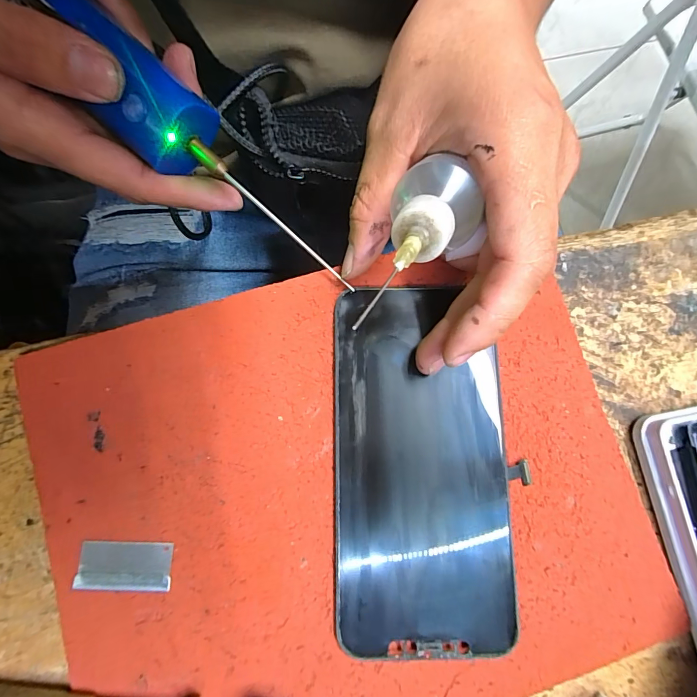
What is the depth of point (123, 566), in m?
0.16
